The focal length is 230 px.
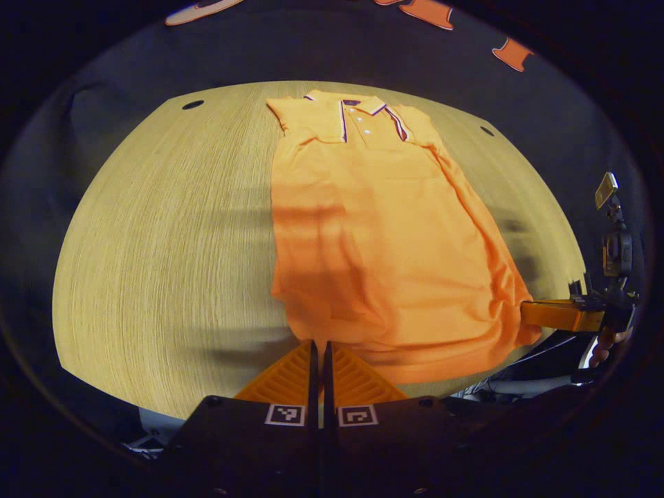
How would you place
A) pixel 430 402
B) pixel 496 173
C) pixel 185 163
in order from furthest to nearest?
pixel 496 173, pixel 185 163, pixel 430 402

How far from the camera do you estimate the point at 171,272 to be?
0.171 metres

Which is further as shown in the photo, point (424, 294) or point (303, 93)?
point (303, 93)

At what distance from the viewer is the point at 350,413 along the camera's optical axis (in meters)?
0.062

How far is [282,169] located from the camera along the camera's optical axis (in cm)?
24.4

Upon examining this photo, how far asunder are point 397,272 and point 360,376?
0.392ft

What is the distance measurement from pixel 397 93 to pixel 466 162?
37.6 centimetres

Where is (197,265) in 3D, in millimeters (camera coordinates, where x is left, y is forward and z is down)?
(125, 178, 17)

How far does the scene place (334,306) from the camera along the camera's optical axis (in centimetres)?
17.6

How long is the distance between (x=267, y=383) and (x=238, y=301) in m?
0.098

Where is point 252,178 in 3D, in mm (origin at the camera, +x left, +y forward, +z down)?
(92, 234, -95)

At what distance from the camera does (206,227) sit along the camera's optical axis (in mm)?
197

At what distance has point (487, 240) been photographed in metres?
0.226

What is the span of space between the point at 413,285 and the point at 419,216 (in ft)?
0.306

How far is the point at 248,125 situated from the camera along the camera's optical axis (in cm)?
29.1

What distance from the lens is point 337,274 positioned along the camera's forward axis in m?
0.191

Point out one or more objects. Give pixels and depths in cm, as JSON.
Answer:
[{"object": "collar", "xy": [366, 106], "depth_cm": 35.7}, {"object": "shirt", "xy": [374, 228], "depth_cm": 22.0}, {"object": "table", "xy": [167, 242], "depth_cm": 18.3}]

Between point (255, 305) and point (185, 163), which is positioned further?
point (185, 163)
